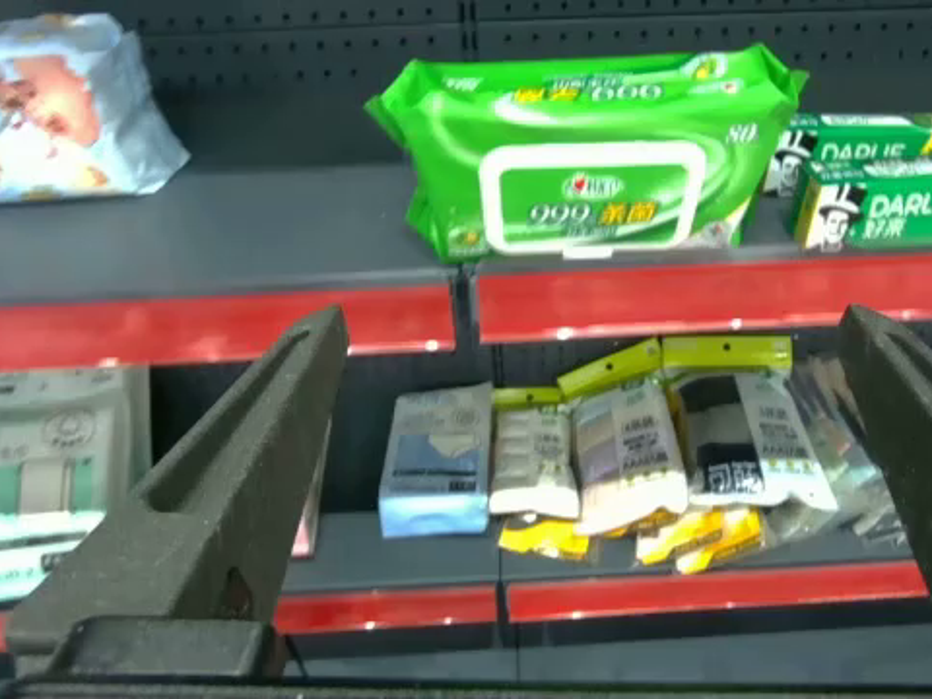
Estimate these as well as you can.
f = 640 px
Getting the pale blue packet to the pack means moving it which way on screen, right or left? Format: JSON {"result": "right"}
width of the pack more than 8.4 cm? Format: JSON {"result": true}
